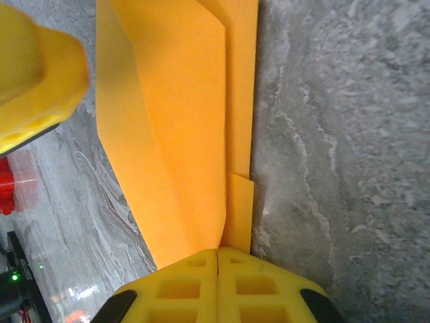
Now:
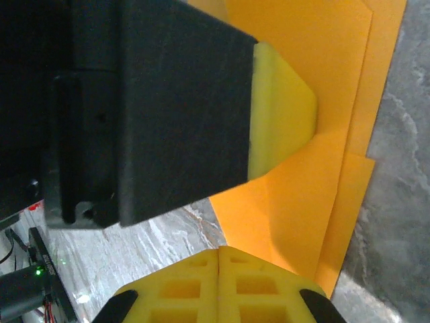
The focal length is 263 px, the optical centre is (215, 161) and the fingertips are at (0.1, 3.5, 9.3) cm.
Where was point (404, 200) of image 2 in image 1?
[299, 227]
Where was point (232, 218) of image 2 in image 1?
[155, 235]
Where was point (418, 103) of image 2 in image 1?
[306, 123]
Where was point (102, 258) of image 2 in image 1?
[66, 266]
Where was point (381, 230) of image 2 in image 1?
[282, 257]
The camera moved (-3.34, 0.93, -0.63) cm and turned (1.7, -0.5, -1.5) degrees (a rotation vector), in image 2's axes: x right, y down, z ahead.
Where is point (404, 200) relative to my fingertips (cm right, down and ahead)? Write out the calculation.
In image 1: (299, 227)
Lens distortion: small
Without the rotation = (299, 227) rotated by (-1.7, 0.5, 1.5) degrees = (300, 238)
Shift in x = 300 - 404 = -104 px
Pixels from centre = 300 - 215 = 85 px
Depth = (focal length * move right - pixels from centre * move ahead) / shift = (263 * (-3.34) - 85 * (-0.63)) / (-104) = (-878.42 - (-53.55)) / (-104) = -824.87 / (-104) = 7.9 cm
Right of the camera = (x - centre x) * depth / focal length = (404 - 215) * 7.9 / 263 = 5.7 cm
Down from the camera = (y - centre y) * depth / focal length = (200 - 161) * 7.9 / 263 = 1.2 cm
Offset = (right, down, depth) - fingertips = (5.7, 1.2, 7.9) - (0.1, 3.5, 9.3) = (5.6, -2.3, -1.4) cm
Would the fingertips close on that exact spot? no
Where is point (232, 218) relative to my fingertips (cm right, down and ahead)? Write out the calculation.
In image 1: (155, 235)
Lens distortion: small
Without the rotation = (155, 235) rotated by (-1.7, 0.5, 1.5) degrees = (155, 242)
Shift in x = 155 - 232 = -77 px
Pixels from centre = 155 - 215 = -60 px
Depth = (focal length * move right - pixels from centre * move ahead) / shift = (263 * (-3.34) - (-60) * (-0.63)) / (-77) = (-878.42 - 37.8) / (-77) = -916.22 / (-77) = 11.9 cm
Right of the camera = (x - centre x) * depth / focal length = (232 - 215) * 11.9 / 263 = 0.8 cm
Down from the camera = (y - centre y) * depth / focal length = (218 - 161) * 11.9 / 263 = 2.6 cm
Offset = (right, down, depth) - fingertips = (0.8, 2.6, 11.9) - (0.1, 3.5, 9.3) = (0.7, -0.9, 2.6) cm
Would the fingertips close on that exact spot? no
